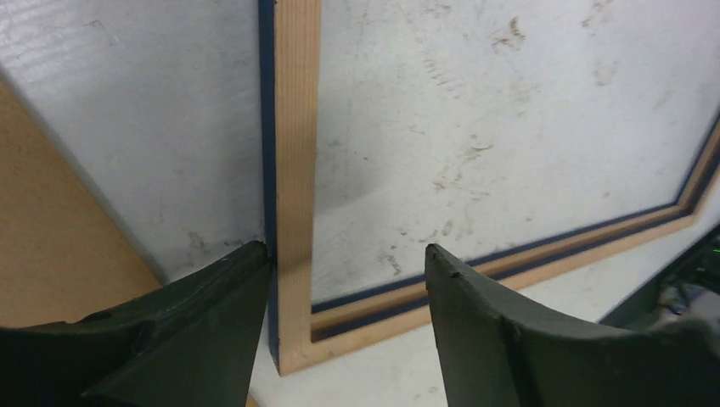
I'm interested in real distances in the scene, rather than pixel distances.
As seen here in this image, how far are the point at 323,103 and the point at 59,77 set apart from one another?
0.273 ft

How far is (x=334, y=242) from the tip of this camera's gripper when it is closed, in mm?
31

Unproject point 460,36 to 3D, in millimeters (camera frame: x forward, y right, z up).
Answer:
(164, 46, 78)

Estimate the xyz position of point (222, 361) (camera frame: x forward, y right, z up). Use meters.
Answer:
(0.099, -0.037, -0.042)

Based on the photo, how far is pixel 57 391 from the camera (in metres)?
0.050

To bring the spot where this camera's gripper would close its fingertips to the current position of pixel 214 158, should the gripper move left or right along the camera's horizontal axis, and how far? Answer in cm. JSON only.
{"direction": "left", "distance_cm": 4.8}

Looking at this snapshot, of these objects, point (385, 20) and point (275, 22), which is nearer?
point (275, 22)

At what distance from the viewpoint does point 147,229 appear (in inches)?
5.26

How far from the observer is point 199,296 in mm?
88

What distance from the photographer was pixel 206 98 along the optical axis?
125 mm

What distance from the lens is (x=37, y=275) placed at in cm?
12.0

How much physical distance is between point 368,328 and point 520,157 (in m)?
0.135

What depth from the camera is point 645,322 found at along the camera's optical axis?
506 millimetres

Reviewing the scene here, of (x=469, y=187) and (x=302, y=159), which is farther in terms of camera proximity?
(x=469, y=187)

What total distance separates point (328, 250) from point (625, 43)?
0.222 metres

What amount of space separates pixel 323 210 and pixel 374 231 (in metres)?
0.034

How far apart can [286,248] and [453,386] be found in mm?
78

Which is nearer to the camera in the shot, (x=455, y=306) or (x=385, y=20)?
(x=455, y=306)

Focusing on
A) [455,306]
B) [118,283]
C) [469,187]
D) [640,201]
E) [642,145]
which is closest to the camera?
[455,306]

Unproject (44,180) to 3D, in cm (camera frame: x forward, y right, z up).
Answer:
(11.0, -9.5, 0.9)

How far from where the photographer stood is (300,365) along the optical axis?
176mm

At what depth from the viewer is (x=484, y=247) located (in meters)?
0.242

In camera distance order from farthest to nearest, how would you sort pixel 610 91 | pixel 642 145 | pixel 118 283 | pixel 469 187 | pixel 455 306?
pixel 642 145 > pixel 610 91 > pixel 469 187 > pixel 118 283 > pixel 455 306

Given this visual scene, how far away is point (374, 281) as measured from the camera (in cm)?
20.5

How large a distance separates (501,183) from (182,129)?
178mm

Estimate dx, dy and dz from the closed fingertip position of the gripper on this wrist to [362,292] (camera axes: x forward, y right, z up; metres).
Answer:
(0.055, 0.007, -0.030)

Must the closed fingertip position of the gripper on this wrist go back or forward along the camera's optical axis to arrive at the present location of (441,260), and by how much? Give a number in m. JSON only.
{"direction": "back", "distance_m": 0.030}
